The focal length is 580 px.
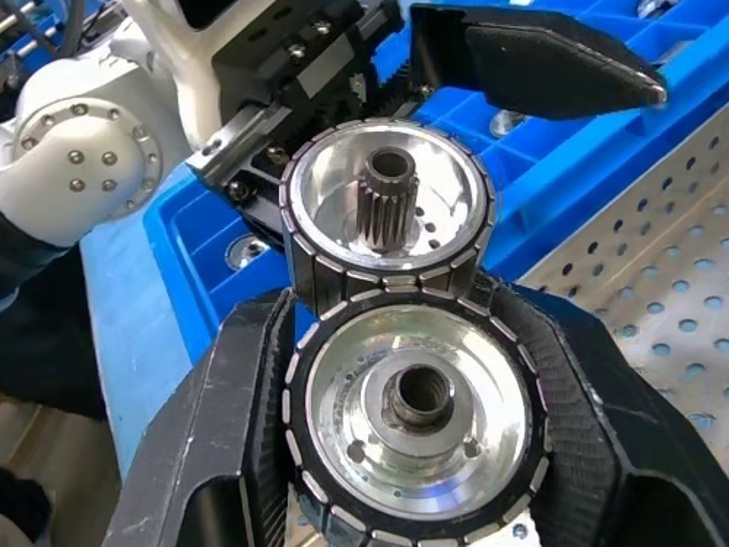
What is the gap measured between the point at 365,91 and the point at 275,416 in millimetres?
108

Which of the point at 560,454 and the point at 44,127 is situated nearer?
the point at 560,454

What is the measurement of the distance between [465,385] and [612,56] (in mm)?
86

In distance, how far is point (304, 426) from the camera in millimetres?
79

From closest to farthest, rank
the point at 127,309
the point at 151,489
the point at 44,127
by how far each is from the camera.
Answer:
the point at 151,489 → the point at 44,127 → the point at 127,309

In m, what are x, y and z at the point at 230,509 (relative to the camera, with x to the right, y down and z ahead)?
(-0.015, 0.025, 0.062)

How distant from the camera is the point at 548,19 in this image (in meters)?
0.135

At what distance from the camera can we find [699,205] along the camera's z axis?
0.266 meters

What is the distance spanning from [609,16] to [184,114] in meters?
0.274

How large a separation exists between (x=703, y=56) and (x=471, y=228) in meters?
0.207

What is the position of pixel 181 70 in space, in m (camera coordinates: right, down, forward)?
(-0.050, -0.055, 0.151)

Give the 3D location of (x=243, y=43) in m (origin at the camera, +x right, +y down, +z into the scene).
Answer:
(-0.032, -0.061, 0.149)

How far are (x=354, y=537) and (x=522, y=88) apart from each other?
0.380 ft

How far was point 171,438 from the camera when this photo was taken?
0.065 meters

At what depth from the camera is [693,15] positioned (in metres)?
0.304

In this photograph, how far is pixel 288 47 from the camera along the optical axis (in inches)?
5.58

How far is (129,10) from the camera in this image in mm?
149

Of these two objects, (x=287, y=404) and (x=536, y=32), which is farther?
(x=536, y=32)

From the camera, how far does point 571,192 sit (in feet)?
0.814

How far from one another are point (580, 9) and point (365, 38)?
291 mm

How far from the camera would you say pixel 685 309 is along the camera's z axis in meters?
0.236

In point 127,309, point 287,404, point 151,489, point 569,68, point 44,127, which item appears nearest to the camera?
point 151,489

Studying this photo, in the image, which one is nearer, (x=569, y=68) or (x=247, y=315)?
(x=247, y=315)
